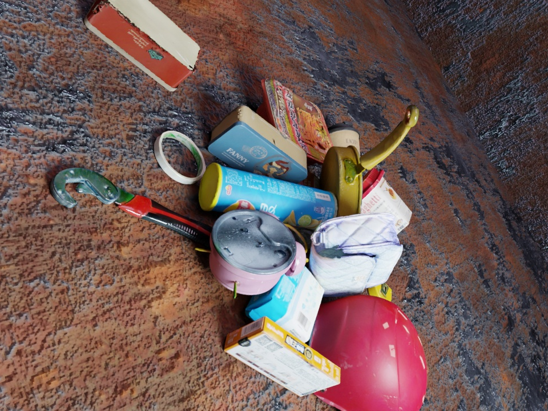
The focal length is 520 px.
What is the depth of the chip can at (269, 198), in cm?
81.2
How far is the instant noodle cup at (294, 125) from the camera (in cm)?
103.3
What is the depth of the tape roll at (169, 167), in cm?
78.1
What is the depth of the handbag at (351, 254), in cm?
81.9
